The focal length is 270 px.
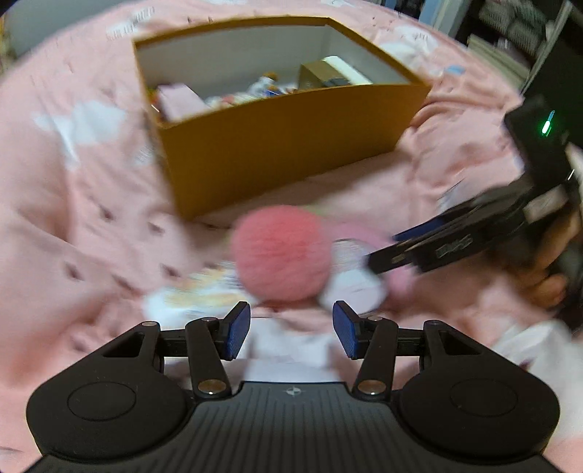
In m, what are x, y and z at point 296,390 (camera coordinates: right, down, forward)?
(0.001, 0.036, 0.059)

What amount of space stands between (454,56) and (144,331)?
2.802ft

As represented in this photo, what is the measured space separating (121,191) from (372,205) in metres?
0.267

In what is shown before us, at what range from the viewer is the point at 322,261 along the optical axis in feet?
0.685

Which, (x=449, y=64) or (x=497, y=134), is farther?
(x=449, y=64)

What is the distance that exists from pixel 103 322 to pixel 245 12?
0.861 meters

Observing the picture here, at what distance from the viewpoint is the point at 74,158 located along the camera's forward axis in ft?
0.763

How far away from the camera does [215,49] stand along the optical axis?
29.2 cm

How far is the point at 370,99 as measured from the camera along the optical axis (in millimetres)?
230

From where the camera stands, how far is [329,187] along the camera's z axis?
29.2 cm

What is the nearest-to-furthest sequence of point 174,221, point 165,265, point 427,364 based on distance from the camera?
point 427,364, point 165,265, point 174,221

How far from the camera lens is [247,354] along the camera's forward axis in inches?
7.12

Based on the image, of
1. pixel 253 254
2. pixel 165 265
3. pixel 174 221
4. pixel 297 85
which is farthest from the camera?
pixel 297 85

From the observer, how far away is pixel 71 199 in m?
0.215

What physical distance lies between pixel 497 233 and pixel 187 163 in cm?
21.6

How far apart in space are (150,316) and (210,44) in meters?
0.338

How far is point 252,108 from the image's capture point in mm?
176

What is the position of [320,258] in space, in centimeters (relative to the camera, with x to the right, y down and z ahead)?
(2.1, 1.2, 20.8)

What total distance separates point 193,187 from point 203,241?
0.054 metres

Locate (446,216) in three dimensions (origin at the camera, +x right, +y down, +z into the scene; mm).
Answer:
(145, -25, 228)

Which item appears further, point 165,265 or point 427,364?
point 165,265

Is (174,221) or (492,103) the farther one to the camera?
(492,103)

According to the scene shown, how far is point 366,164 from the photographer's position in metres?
0.314
